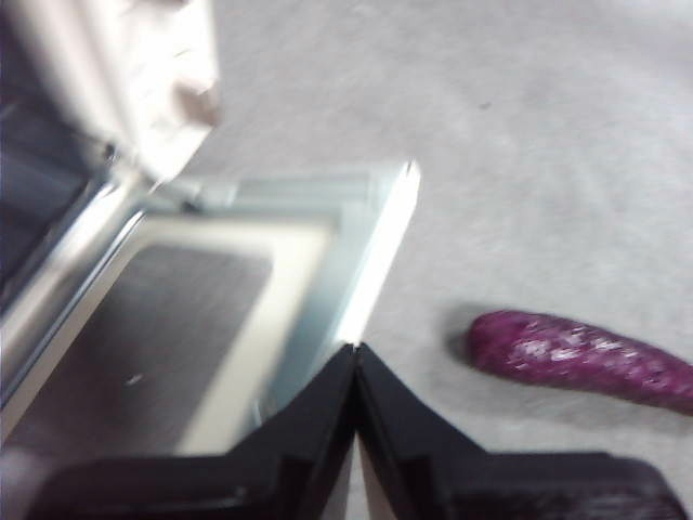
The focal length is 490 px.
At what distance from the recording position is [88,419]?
248mm

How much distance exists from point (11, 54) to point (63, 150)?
0.194ft

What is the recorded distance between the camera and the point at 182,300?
278mm

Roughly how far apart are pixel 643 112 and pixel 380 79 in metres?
0.210

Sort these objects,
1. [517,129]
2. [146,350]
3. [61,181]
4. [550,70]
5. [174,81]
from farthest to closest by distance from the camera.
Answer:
[550,70] → [517,129] → [146,350] → [61,181] → [174,81]

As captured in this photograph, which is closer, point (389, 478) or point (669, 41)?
point (389, 478)

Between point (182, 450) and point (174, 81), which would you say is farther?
point (182, 450)

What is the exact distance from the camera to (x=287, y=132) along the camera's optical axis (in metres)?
0.332

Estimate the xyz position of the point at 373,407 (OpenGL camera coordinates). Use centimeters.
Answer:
(0.4, -2.8, -9.5)

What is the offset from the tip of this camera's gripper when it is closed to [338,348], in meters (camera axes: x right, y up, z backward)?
(-0.009, -0.015, -0.126)

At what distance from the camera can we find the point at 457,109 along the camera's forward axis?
361mm

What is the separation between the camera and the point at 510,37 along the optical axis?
15.69 inches

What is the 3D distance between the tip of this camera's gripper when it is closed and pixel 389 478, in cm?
4.4

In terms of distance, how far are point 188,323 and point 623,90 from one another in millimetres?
370

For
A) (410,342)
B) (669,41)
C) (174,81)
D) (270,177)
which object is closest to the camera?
(174,81)

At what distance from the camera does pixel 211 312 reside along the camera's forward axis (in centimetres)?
27.7

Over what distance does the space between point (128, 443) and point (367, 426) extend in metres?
0.195

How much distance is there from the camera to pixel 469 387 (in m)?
0.282

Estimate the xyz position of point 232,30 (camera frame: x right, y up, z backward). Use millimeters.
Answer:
(-89, 167, -359)

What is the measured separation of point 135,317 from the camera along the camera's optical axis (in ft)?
0.888

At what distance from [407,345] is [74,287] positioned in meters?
0.175

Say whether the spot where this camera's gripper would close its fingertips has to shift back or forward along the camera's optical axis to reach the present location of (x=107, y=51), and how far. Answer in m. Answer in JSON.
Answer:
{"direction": "forward", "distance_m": 0.053}

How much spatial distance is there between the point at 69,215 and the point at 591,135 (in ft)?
1.144

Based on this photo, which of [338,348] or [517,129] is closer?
[338,348]

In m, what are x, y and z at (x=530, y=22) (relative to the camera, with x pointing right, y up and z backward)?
(0.145, 0.198, -0.409)

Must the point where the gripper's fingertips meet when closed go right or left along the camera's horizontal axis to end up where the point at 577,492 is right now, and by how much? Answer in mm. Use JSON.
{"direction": "right", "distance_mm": 22}

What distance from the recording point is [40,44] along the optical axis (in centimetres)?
16.1
